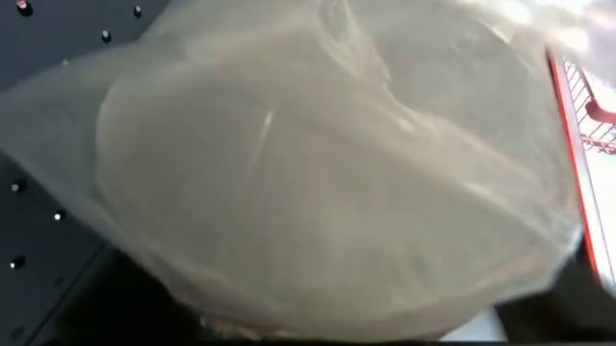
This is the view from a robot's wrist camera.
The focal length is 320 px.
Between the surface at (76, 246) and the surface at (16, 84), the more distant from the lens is the surface at (76, 246).
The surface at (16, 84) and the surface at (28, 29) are 2.5 centimetres apart.
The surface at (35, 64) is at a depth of 14.8 centimetres.
